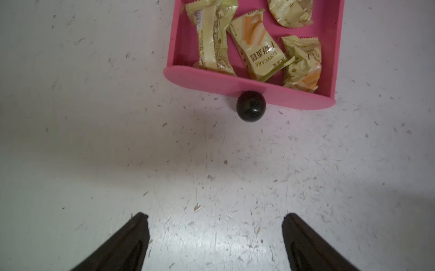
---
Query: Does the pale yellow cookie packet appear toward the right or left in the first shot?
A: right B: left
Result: A
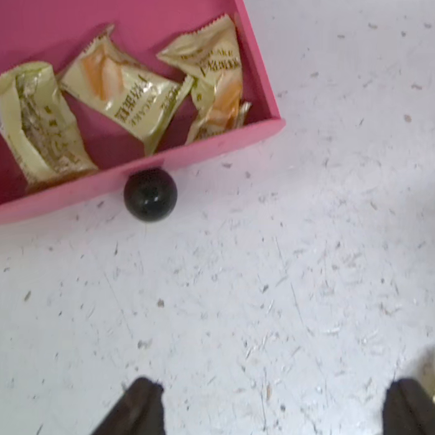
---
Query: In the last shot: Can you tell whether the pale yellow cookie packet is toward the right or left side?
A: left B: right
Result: A
